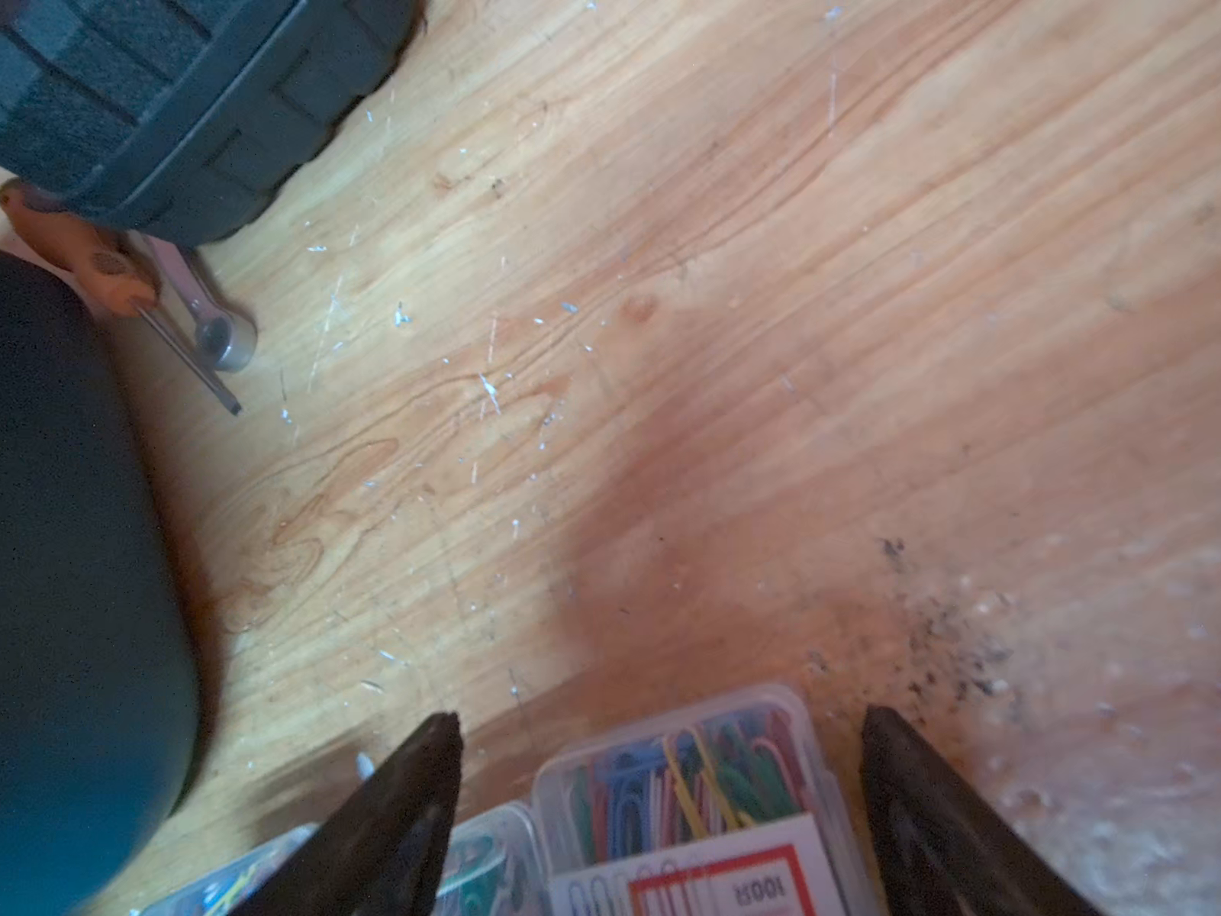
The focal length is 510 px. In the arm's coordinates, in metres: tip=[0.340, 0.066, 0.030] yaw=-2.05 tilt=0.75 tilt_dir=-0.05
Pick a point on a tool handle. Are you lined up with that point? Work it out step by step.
Tool handle: at (70, 243)
Where the gripper would land if lowered vertically: (666, 739)
Error right in the picture: about -0.240 m
Error up in the picture: about 0.139 m
Picture right, in the arm's axes = (cos(yaw), sin(yaw)) = (cos(-2.05), sin(-2.05)) = (-0.461, -0.887)
Picture up, in the arm's axes = (-sin(yaw), cos(yaw)) = (0.887, -0.461)
Move = error right * picture right + error up * picture up = -0.240 * (-0.461, -0.887) + 0.139 * (0.887, -0.461) = (0.234, 0.149) m
New position = tip + move = (0.340, 0.066) + (0.234, 0.149) = (0.574, 0.215) m
Distance to move = sqrt(0.234^2 + 0.149^2) = 0.277 m
Lined up (within 0.02 m)? 0.277 >= 0.02, so no
